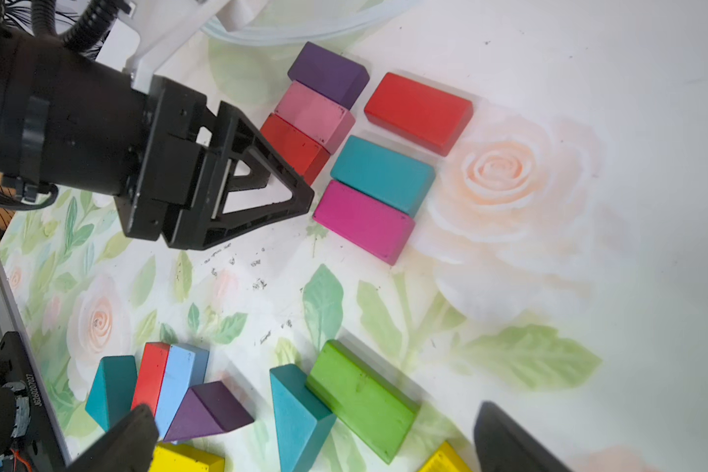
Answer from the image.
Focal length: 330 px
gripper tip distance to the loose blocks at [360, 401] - 0.10 m
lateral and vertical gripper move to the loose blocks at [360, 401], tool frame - 0.02 m to the right, 0.07 m down
